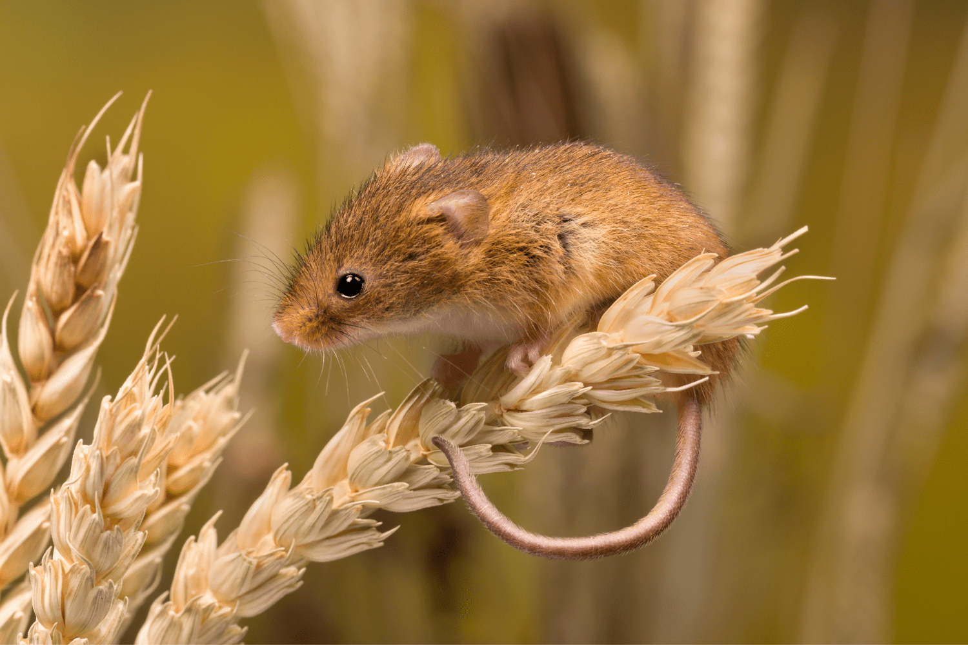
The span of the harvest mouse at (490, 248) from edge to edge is 27mm.
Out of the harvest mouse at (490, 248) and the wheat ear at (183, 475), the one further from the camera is the harvest mouse.
